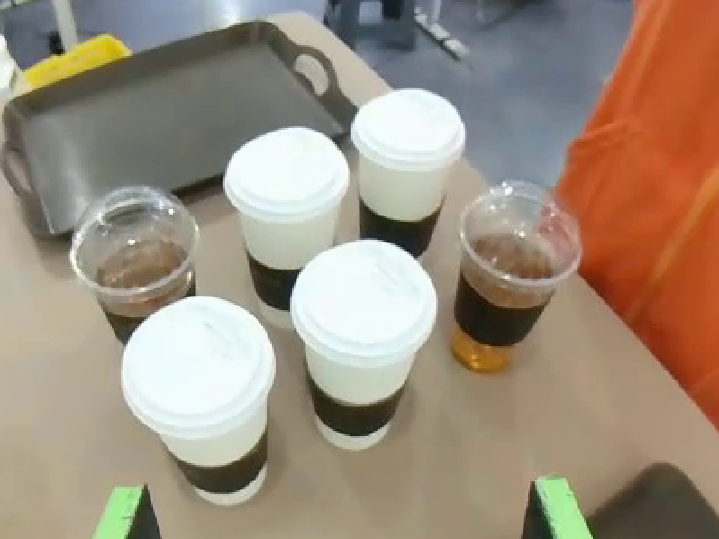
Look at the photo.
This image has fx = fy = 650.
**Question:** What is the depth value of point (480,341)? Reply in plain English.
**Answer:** Looking through the camera, point (480,341) is about 51.3 cm away.

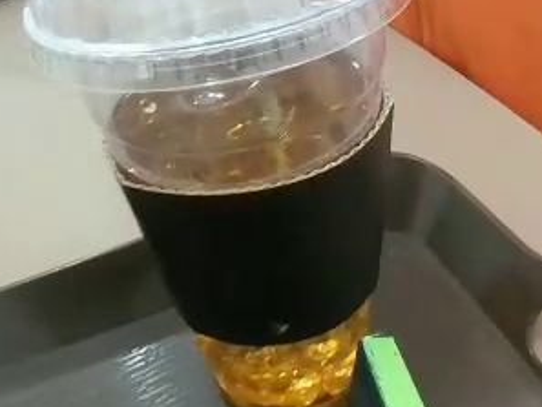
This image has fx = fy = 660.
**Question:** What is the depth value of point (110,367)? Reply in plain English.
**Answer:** Looking through the camera, point (110,367) is about 24.8 cm away.

